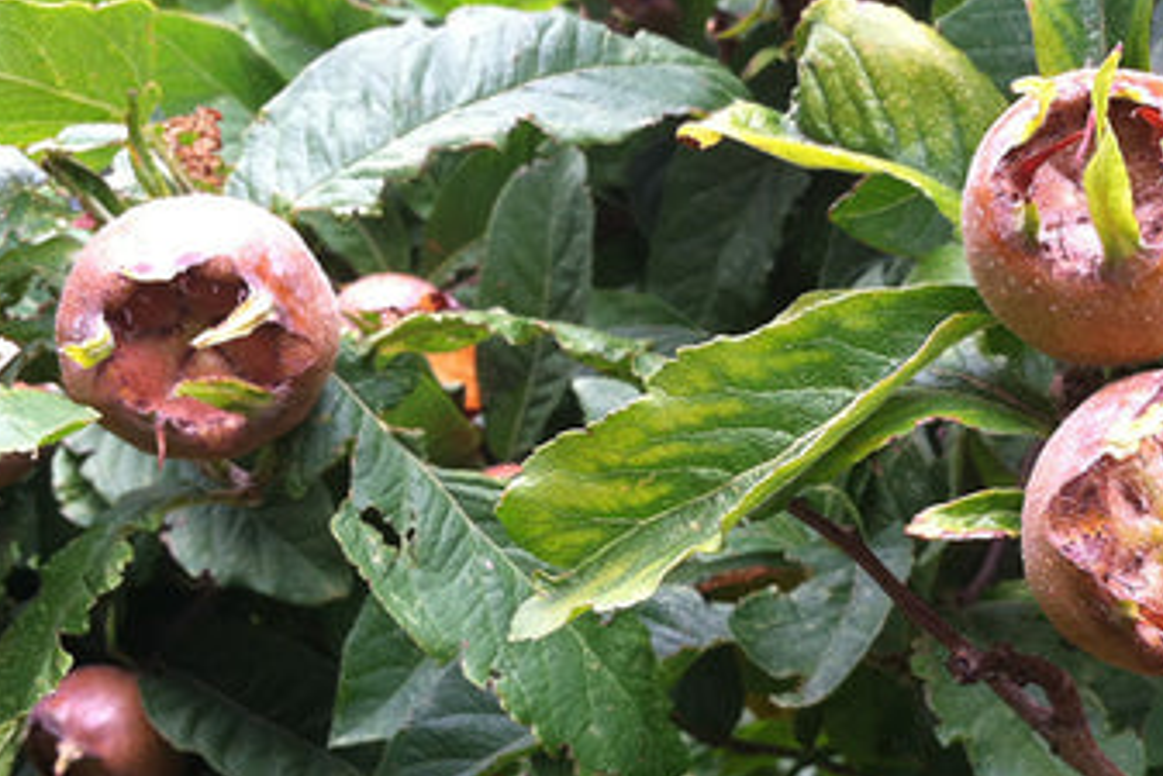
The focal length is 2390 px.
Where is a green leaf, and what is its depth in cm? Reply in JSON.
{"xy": [460, 101], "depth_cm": 37.4}
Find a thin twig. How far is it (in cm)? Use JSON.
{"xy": [1085, 763], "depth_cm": 30.6}
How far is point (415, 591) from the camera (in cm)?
33.4
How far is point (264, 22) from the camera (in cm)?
44.9
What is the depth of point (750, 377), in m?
0.28
